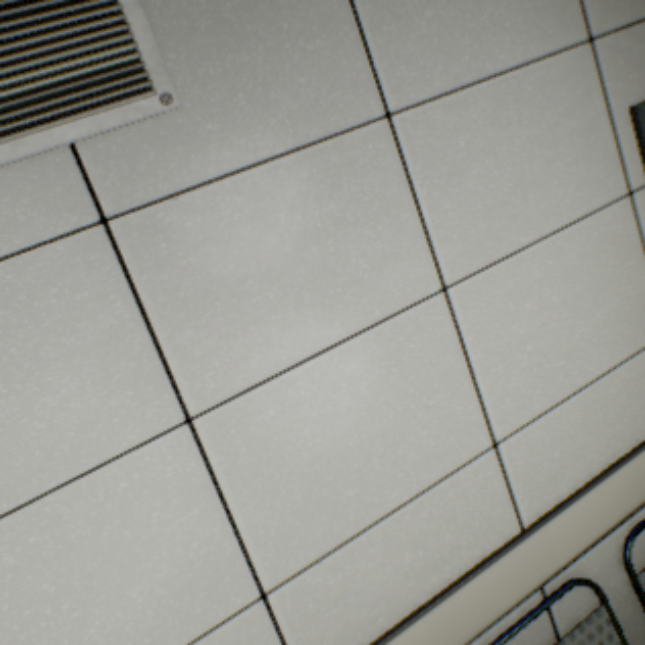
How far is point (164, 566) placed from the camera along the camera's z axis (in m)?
1.44

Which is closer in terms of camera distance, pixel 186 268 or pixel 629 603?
pixel 186 268

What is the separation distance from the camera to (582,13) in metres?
2.15

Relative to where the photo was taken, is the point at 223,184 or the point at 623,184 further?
the point at 623,184

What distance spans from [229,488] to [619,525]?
1.40 meters

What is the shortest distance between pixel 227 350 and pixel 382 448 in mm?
522

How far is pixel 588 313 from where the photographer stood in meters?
2.17

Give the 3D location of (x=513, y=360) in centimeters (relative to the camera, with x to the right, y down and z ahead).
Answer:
(54, 12, 201)

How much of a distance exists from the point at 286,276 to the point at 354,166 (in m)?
0.35

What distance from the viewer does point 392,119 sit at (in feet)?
5.86

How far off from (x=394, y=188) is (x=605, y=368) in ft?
3.14

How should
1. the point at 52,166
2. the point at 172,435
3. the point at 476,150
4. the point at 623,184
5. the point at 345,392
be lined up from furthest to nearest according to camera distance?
the point at 623,184
the point at 476,150
the point at 345,392
the point at 172,435
the point at 52,166

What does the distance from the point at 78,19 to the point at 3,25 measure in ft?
0.51

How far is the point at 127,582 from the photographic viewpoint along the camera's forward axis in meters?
1.40

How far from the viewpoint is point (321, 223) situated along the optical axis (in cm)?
167

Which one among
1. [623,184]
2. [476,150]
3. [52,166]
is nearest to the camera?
[52,166]

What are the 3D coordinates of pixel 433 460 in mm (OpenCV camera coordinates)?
(295, 386, 1852)

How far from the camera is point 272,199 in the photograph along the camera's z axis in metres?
1.60

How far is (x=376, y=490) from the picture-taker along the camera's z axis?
5.75 ft

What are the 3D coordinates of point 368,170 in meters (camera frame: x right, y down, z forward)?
(0.10, -0.39, 1.74)

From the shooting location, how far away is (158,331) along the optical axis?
4.73 ft

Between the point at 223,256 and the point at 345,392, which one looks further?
the point at 345,392

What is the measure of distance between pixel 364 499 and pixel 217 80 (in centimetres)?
111
